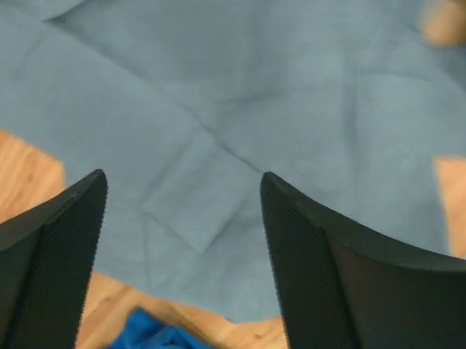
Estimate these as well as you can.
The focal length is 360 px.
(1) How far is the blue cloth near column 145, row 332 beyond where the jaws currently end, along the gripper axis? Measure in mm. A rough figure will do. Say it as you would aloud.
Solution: nineteen millimetres
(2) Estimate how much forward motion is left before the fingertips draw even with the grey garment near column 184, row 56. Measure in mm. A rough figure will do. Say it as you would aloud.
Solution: two hundred forty millimetres
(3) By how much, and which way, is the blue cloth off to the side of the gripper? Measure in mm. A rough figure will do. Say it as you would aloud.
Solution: left: forty-nine millimetres
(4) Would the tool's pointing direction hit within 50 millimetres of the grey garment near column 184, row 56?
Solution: no
